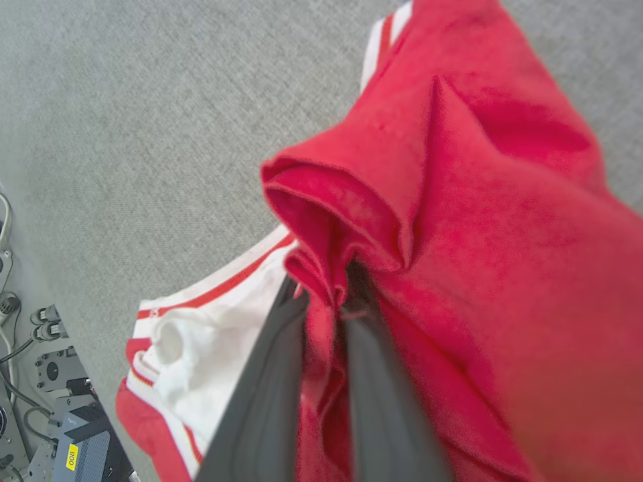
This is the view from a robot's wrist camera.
Q: Find the depth of the spot at pixel (x=198, y=134). In centimetres, please. Tell me briefly.
A: About 12.8 centimetres.
Q: More than 25 centimetres between the camera and the spot at pixel (x=241, y=120)?
A: No
Q: How far off is the spot at pixel (x=106, y=33) from whoever took this picture? In centimetres, please. Answer in a sentence.
A: It's 14.9 centimetres away.
Q: How distant is the spot at pixel (x=106, y=33) from the spot at pixel (x=169, y=51)? In centimetres, please. Tell me briefly.
A: Close to 4.7 centimetres.
